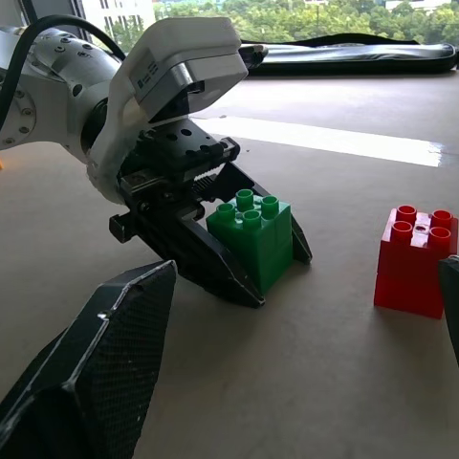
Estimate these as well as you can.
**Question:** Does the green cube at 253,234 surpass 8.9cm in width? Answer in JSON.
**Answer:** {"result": false}

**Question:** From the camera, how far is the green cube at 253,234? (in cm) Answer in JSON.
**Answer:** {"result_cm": 18.1}

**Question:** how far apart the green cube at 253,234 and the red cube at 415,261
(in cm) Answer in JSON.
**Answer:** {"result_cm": 7.3}

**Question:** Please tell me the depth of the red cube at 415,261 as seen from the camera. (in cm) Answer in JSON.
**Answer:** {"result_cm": 16.0}

